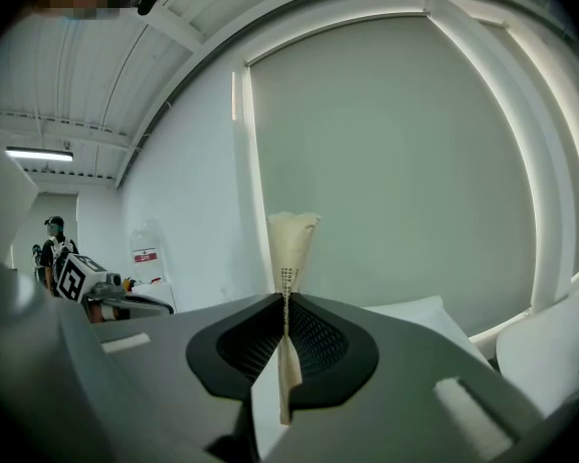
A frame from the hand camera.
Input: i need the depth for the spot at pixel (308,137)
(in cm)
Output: 67.8 cm.
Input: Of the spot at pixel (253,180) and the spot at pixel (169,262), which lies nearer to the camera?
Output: The spot at pixel (253,180).
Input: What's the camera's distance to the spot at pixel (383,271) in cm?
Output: 57.7 cm.
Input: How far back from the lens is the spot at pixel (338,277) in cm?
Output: 66.2 cm.
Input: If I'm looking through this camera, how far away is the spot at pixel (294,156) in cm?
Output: 71.6 cm.
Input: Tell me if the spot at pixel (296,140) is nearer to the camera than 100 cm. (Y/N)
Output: Y.
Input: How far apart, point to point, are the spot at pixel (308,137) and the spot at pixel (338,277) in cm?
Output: 69.7 cm.
